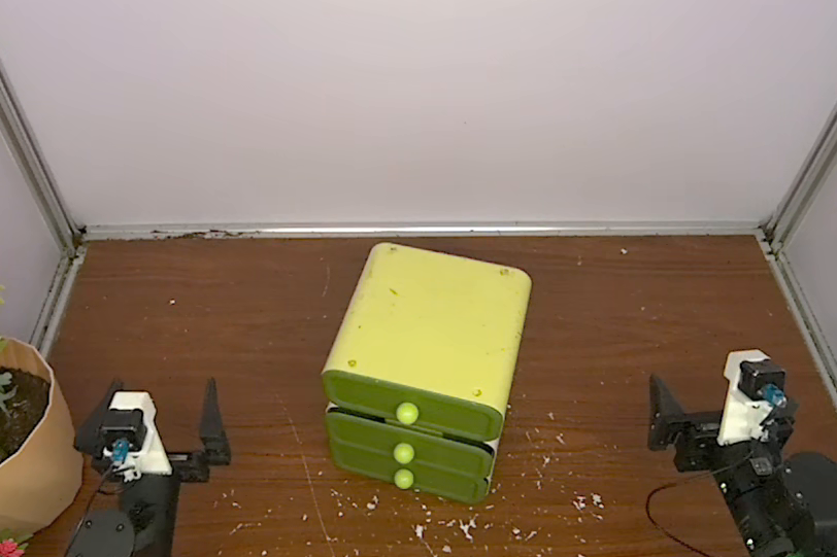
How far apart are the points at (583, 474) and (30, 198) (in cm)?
91.9
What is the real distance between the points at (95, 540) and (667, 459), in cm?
55.3
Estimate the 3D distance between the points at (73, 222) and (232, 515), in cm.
61.4
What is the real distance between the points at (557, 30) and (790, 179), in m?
0.498
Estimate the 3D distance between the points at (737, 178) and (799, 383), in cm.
33.8
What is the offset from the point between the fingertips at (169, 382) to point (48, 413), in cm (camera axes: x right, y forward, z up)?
-14.2, 3.8, -3.8
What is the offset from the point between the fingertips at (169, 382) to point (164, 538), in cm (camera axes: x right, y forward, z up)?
1.9, -8.3, -13.7
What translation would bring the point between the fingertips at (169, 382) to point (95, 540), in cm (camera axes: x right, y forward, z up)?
-1.4, -16.7, -11.0
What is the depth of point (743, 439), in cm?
71.9
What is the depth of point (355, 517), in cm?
92.8
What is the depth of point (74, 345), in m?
1.135
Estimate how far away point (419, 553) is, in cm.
89.7
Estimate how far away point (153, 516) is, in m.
0.693
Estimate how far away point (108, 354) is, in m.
1.112
